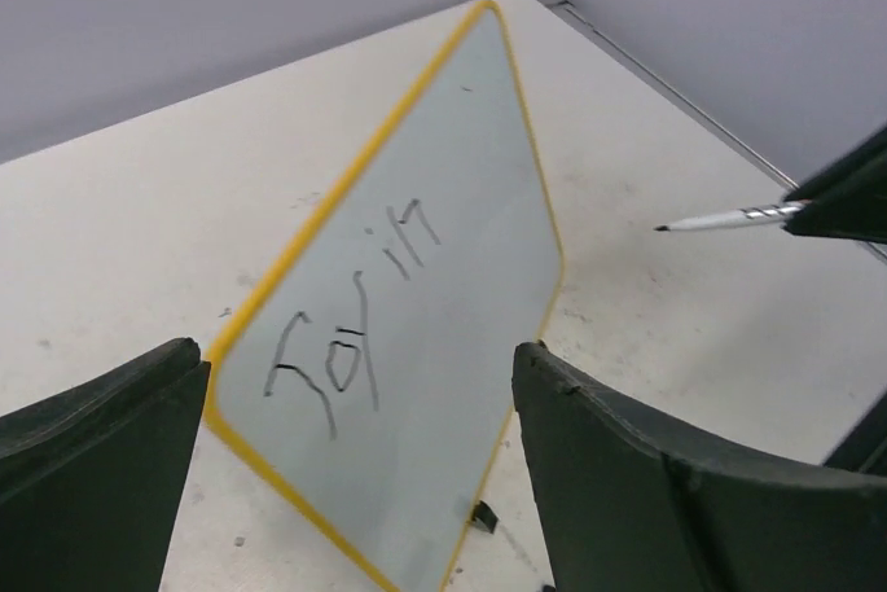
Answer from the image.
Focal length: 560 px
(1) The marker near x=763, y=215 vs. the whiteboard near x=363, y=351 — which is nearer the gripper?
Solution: The whiteboard
